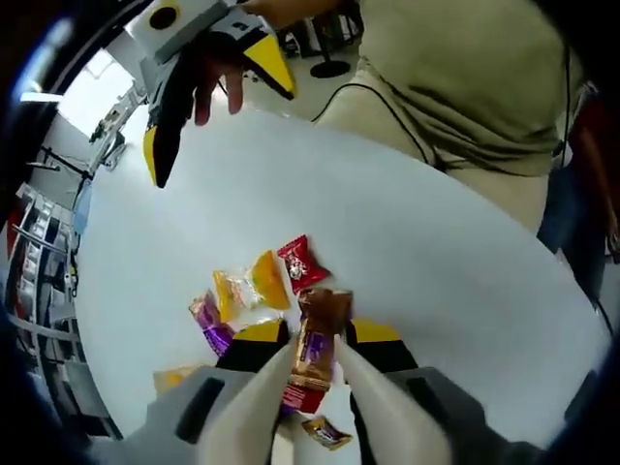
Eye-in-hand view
What depth would a depth sensor at the camera report for the surface at (391, 330)?
Options: 8.7 centimeters | 5.1 centimeters
8.7 centimeters
Judging from the image, how far is the surface at (175, 173) from the surface at (391, 330)?
Options: 17.9 centimeters | 8.7 centimeters | 36.7 centimeters | 75.5 centimeters
36.7 centimeters
How far does the camera sit from the surface at (390, 260)?
Options: 9.6 centimeters | 15.6 centimeters
15.6 centimeters
